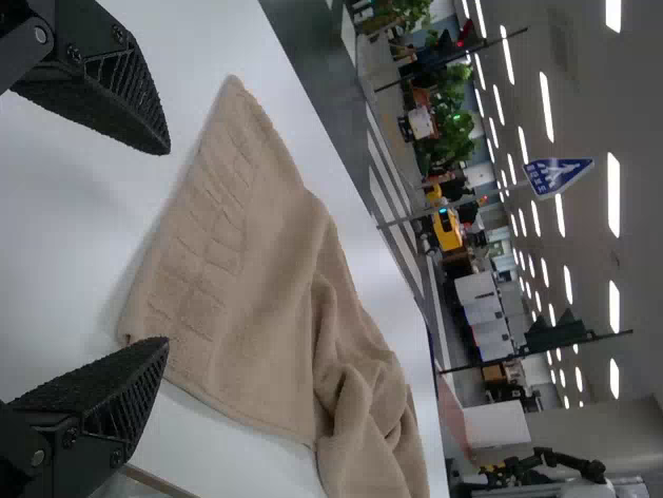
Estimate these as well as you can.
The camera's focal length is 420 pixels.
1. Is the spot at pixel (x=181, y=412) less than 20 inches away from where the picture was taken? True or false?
true
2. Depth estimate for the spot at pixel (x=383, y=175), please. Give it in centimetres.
around 605.8 centimetres
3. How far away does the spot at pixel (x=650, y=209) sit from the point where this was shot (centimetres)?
around 406.4 centimetres
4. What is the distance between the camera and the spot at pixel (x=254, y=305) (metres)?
around 0.346 metres
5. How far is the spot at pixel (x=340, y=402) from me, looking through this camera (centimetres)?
around 40.1 centimetres
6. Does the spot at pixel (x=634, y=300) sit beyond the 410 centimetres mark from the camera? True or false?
true
